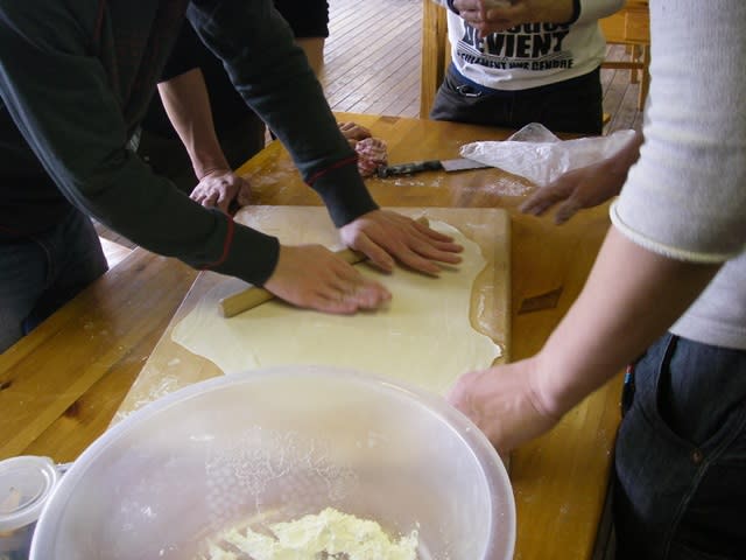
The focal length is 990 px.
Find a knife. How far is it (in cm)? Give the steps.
Position in the image: (429, 167)
Edges: (375, 172), (490, 166)
Size in pixels = sqrt((490 - 375)^2 + (172 - 166)^2) = 115 px
Actual size ≈ 22.3 cm
Distance from the camera = focal length * actual size / size in pixels = 990 * 22.3 / 115 = 192.0 cm
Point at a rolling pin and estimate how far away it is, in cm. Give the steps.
Position in the image: (266, 295)
Edges: (222, 312), (427, 221)
Size in pixels = sqrt((427 - 222)^2 + (312 - 221)^2) = 224 px
Actual size ≈ 34.6 cm
Distance from the camera = focal length * actual size / size in pixels = 990 * 34.6 / 224 = 152.9 cm
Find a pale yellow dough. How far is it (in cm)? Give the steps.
Position in the image: (358, 338)
Edges: (174, 338), (491, 338)
Size in pixels = 491 - 174 = 317 px
Actual size ≈ 47.4 cm
Distance from the camera = focal length * actual size / size in pixels = 990 * 47.4 / 317 = 148.0 cm
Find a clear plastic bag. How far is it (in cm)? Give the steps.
Position in the image: (544, 153)
Edges: (463, 155), (631, 139)
Size in pixels = sqrt((631 - 463)^2 + (155 - 139)^2) = 169 px
Actual size ≈ 32.9 cm
Distance from the camera = focal length * actual size / size in pixels = 990 * 32.9 / 169 = 192.7 cm
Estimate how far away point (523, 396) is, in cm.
118.8
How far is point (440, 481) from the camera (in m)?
1.20
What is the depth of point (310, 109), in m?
1.69
